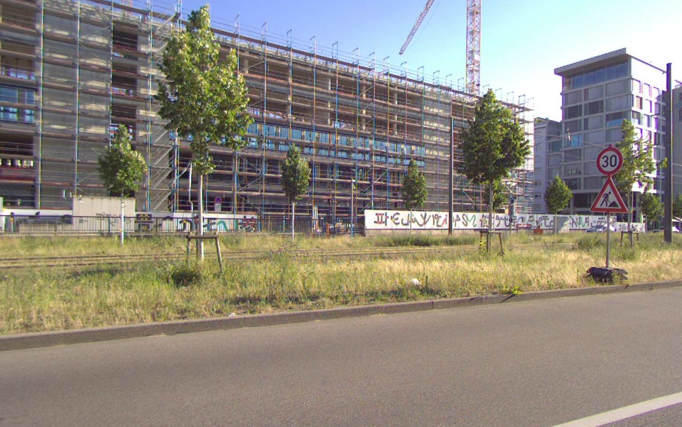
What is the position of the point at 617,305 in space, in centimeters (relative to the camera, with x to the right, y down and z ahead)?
(460, 147, 724)

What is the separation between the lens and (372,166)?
56.9 meters

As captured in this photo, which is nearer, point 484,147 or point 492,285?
point 492,285

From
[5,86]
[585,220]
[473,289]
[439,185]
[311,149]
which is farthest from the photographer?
[585,220]

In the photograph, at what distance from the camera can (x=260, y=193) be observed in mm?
47855

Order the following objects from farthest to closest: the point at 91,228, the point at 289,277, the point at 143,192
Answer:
the point at 143,192 > the point at 91,228 > the point at 289,277

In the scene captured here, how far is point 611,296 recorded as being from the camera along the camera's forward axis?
8.25 m

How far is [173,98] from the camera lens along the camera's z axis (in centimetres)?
856

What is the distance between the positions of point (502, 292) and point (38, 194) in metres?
41.2

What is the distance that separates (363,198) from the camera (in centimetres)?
5589

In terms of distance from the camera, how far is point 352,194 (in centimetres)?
5300

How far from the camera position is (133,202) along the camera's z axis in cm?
4090

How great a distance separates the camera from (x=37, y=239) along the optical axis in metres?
19.8

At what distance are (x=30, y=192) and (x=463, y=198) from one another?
5473 centimetres

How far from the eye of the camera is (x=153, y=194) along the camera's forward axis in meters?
41.9

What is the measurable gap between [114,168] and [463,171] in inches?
698

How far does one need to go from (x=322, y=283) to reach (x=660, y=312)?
216 inches

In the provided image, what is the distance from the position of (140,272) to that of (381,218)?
41.3m

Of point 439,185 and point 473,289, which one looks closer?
point 473,289

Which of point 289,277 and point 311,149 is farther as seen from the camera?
point 311,149

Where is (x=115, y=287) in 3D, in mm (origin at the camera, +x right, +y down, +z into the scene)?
(-3965, 1250, 7516)

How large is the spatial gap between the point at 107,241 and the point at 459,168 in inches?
672

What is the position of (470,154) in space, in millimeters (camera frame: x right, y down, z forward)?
(4429, -1946, 14799)
